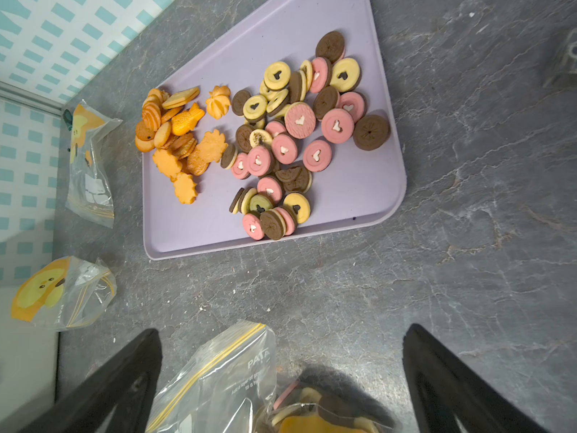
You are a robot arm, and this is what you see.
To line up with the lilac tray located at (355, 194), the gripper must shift right.
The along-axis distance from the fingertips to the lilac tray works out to fifteen centimetres.
